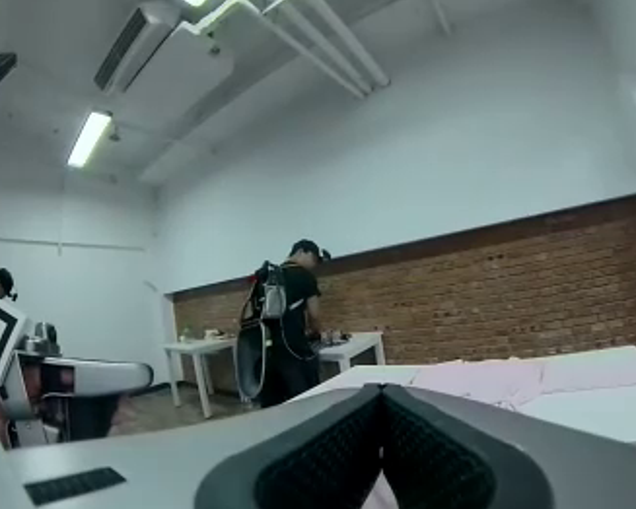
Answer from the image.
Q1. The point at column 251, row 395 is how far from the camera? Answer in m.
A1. about 1.745 m

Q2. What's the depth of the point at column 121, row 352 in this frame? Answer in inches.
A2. about 149.1 in

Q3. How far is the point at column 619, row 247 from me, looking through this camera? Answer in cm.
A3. about 125.8 cm

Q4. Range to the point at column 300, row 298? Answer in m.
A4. about 1.925 m

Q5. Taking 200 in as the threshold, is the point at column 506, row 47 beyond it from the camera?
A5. nope

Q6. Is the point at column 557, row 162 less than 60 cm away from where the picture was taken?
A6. nope

